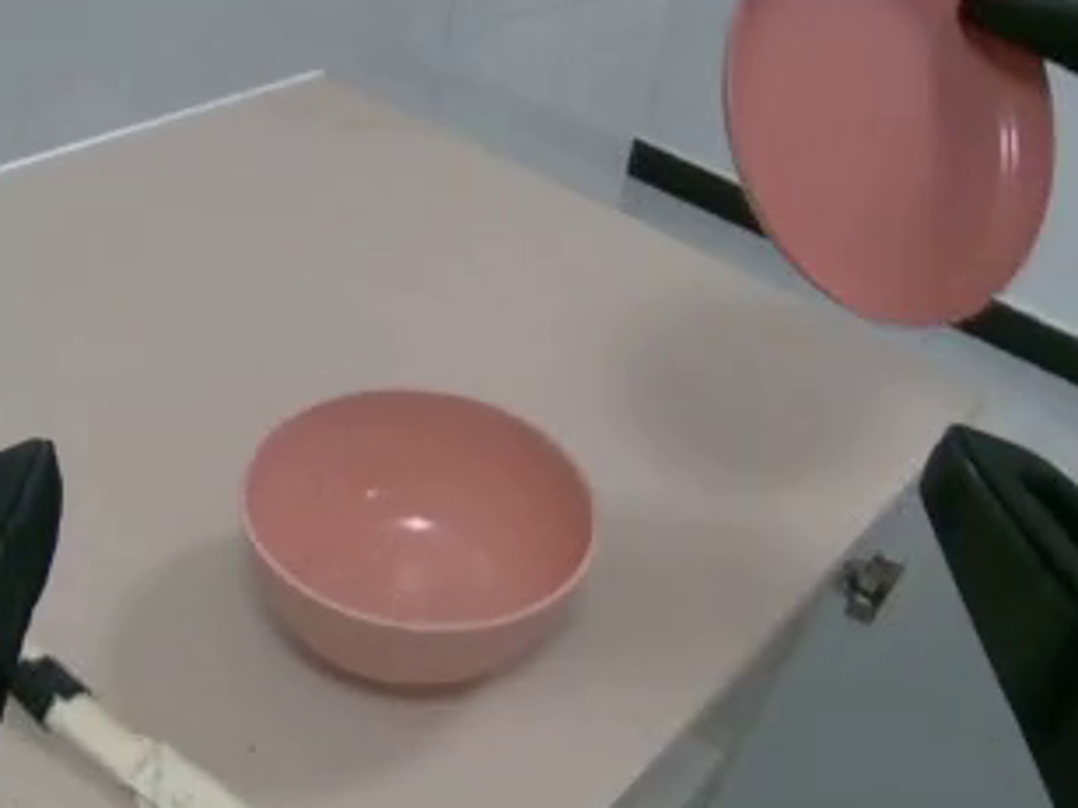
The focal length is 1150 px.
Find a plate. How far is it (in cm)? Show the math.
Position in the image: (887, 110)
Edges: (726, 111), (1051, 111)
Size in the image = 1051 - 726 = 325 px
Physical size ~ 14.7 cm
Depth = focal length * physical size / size in the image = 1150 * 14.7 / 325 = 52.0 cm
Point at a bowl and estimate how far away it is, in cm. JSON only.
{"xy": [418, 536], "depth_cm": 53.2}
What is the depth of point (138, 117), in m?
0.855
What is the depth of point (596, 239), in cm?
81.0
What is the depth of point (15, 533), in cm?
11.1
